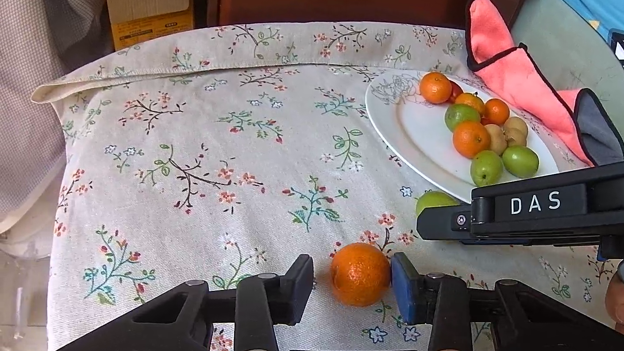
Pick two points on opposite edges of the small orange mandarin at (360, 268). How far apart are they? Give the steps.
Actual size: about 3.0 cm
Edge pixels: (360, 243), (360, 307)
Apparent size = 307 - 243 = 64 px
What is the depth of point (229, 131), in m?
0.23
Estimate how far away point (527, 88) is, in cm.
39.9
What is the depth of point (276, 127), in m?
0.24
